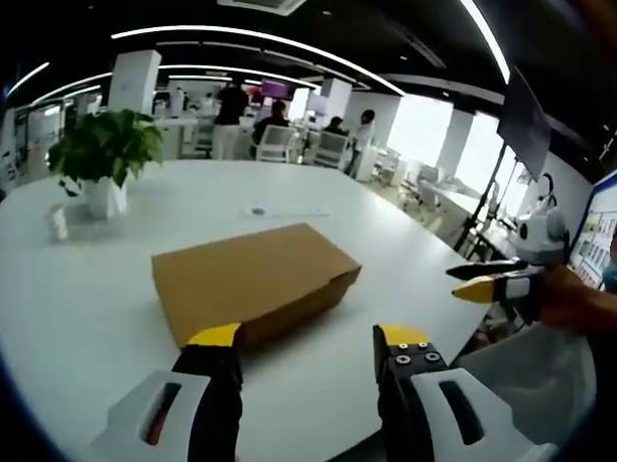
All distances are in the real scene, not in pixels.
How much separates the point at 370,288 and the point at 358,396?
0.248 metres

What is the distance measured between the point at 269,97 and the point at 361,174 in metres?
2.284

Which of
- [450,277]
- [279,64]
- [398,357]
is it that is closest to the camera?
[398,357]

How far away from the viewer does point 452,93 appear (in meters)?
3.485

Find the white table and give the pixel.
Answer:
(72,305)

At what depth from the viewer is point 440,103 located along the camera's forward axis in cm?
388.9

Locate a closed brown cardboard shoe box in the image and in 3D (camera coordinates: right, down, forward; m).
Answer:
(253, 280), at (-0.072, 0.064, 0.267)

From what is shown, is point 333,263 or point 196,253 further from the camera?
point 333,263

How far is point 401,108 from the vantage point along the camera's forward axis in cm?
481.8

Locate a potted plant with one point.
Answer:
[102, 154]

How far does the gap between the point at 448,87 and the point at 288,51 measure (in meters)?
3.844

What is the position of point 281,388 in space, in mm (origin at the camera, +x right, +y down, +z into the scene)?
(-36, 208, 226)

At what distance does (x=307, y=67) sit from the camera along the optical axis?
5016 mm

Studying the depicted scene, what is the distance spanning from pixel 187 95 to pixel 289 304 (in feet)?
22.196

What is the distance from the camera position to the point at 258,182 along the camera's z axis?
0.826m

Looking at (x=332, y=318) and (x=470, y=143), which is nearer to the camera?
(x=332, y=318)

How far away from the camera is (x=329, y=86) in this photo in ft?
17.758

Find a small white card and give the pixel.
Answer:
(56, 223)

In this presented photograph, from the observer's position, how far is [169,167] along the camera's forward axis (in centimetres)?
79.5

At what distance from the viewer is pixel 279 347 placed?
0.281 m

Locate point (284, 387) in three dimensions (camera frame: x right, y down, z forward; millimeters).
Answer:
(-32, 207, 228)

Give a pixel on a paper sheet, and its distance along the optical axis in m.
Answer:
(283, 211), 0.656 m
